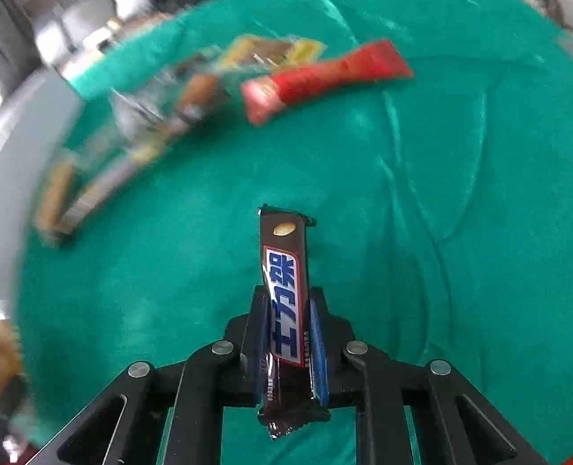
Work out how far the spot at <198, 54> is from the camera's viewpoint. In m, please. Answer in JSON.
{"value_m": 0.276}
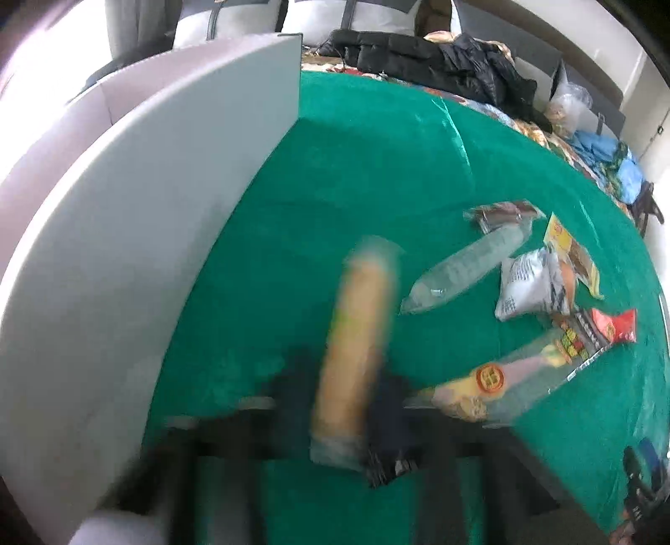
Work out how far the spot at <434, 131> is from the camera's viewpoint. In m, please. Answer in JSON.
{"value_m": 0.253}
